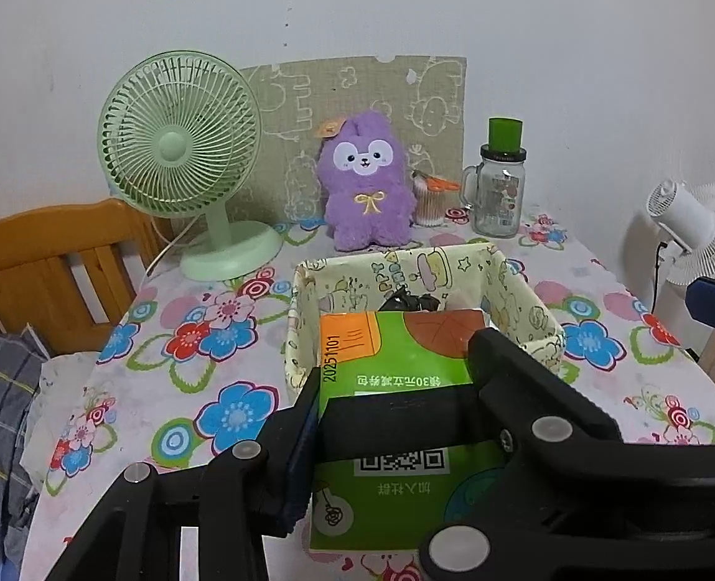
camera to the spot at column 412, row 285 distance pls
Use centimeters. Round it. 38
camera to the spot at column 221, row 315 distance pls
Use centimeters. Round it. 47
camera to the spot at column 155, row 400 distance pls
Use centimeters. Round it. 35
